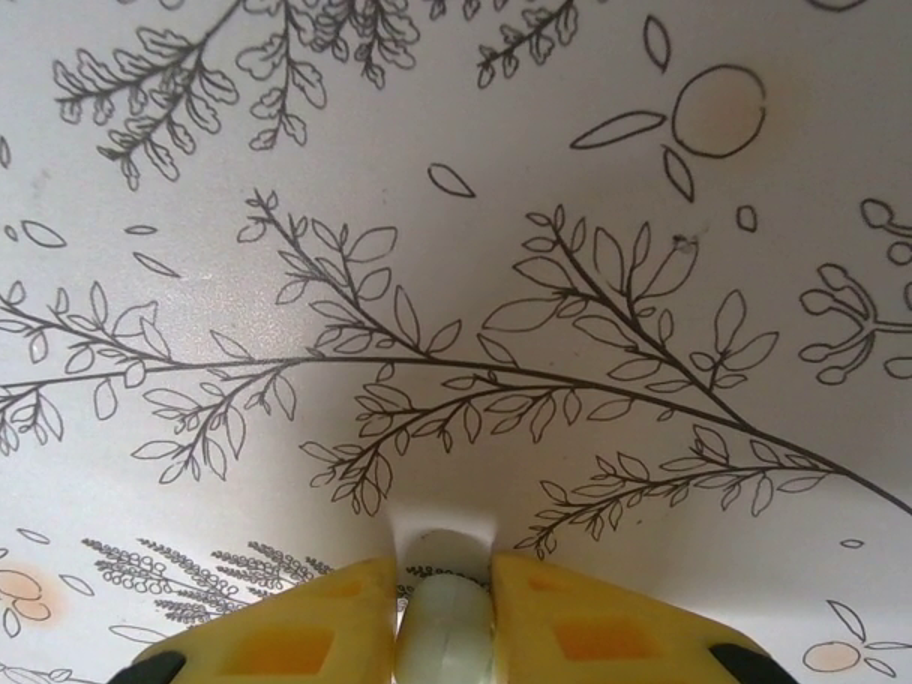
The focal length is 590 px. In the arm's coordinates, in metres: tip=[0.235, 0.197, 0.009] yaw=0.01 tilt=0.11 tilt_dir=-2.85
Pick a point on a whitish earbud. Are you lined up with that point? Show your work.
Whitish earbud: at (444, 653)
Going straight down, the gripper lands at: (443, 582)
Error right in the image ≈ 0.002 m
Error up in the image ≈ -0.001 m
Image right, in the arm's axes = (cos(yaw), sin(yaw)) = (cos(0.01), sin(0.01)) = (1.000, 0.010)
Image up, in the arm's axes = (-sin(yaw), cos(yaw)) = (-0.010, 1.000)
Move = error right × image right + error up × image up = 0.002 × (1.000, 0.010) + (-0.001) × (-0.010, 1.000) = (0.002, -0.001) m
Target = tip + move = (0.235, 0.197) + (0.002, -0.001) = (0.237, 0.196) m
Distance to move = √(0.002² + (-0.001)²) = 0.002 m
Lined up (within 0.02 m)? 0.002 < 0.02, so yes
